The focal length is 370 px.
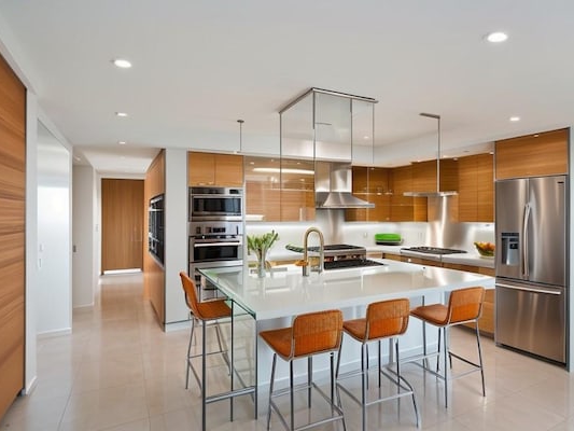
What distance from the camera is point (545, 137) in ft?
12.7

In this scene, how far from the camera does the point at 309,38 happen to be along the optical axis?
2078mm

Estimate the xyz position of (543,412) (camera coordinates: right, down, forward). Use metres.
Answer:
(2.00, 1.54, 2.85)

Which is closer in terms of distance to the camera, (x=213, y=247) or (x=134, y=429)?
(x=134, y=429)

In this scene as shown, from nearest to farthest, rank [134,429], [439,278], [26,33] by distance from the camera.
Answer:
1. [26,33]
2. [134,429]
3. [439,278]

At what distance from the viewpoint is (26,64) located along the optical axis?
246 centimetres

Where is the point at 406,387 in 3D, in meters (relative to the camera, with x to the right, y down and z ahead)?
(1.06, 1.52, 3.23)

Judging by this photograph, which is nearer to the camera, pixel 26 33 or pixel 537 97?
pixel 26 33

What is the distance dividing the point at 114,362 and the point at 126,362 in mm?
119

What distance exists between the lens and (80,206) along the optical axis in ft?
19.6

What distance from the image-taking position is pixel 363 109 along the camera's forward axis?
3.48 m

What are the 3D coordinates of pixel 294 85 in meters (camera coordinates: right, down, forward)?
(0.06, -1.02, 2.86)

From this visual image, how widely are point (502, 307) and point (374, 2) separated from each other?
12.8ft

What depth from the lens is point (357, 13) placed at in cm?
181

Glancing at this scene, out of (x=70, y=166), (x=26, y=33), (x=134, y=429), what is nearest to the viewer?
(x=26, y=33)

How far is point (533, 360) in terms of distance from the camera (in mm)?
3910

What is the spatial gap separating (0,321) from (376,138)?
4501 mm

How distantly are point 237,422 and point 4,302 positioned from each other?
5.88 ft

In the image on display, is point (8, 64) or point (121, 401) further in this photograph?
point (121, 401)

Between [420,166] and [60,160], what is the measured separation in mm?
5102

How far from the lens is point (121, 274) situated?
9018 mm

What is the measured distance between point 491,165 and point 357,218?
7.11 feet

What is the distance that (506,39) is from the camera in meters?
2.02
